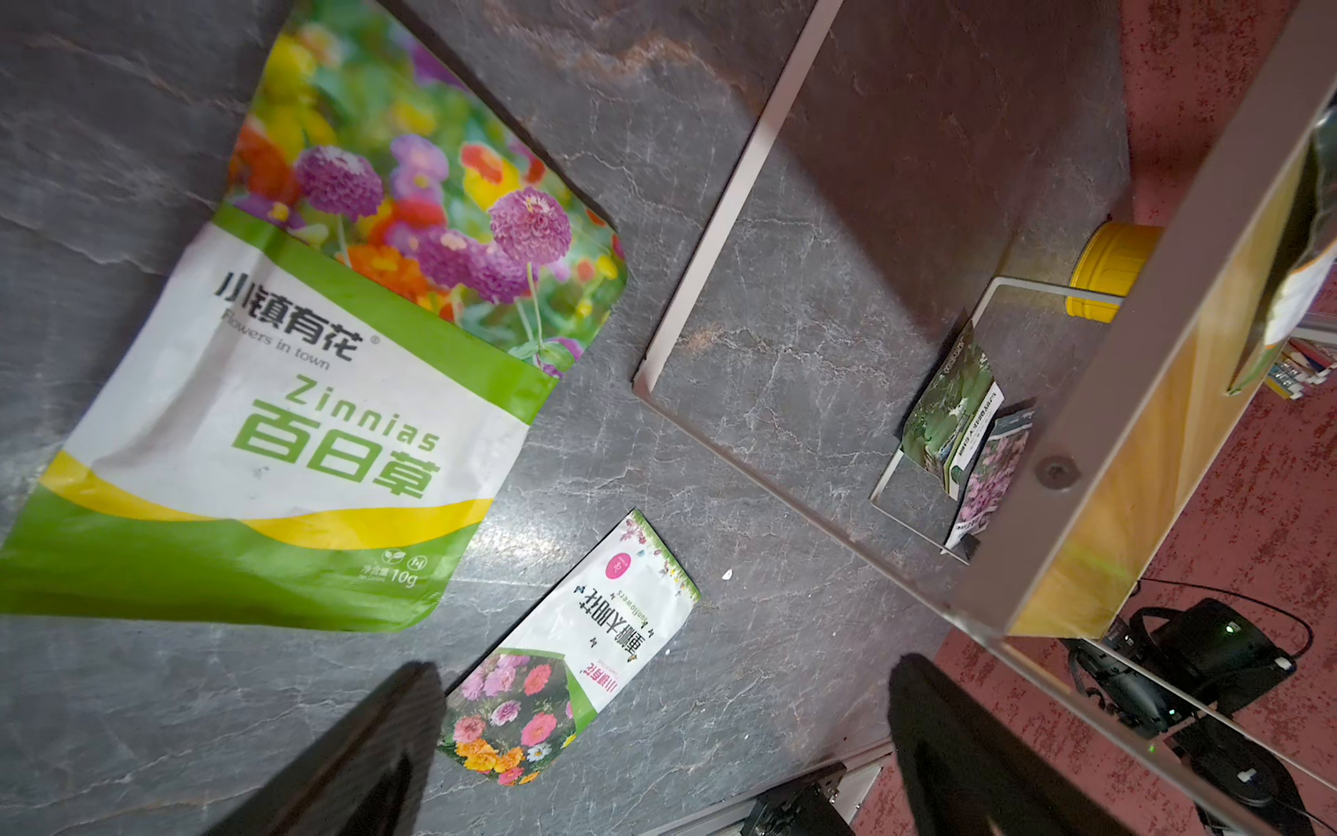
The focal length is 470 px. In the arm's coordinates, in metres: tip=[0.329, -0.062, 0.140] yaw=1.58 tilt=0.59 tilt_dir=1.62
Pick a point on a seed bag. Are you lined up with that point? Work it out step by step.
Seed bag: pixel (522, 706)
Where the gripper would land: (492, 434)
Gap right in the image ≈ -0.007 m (measured in the arm's xy plane; from this camera angle, the point appears right of the landing spot)
Gap up in the image ≈ -0.157 m
Image right, in the arm's axes = (cos(yaw), sin(yaw)) = (cos(1.58), sin(1.58)) = (-0.009, 1.000)
Image up, in the arm's axes = (-sin(yaw), cos(yaw)) = (-1.000, -0.009)
Move = gap right × image right + gap up × image up = -0.007 × (-0.009, 1.000) + (-0.157) × (-1.000, -0.009) = (0.157, -0.006) m
New position = tip + move = (0.329, -0.062) + (0.157, -0.006) = (0.486, -0.068) m
Distance to move = √(0.157² + (-0.006)²) = 0.157 m
Lined up (within 0.02 m)? 0.157 ≥ 0.02, so no
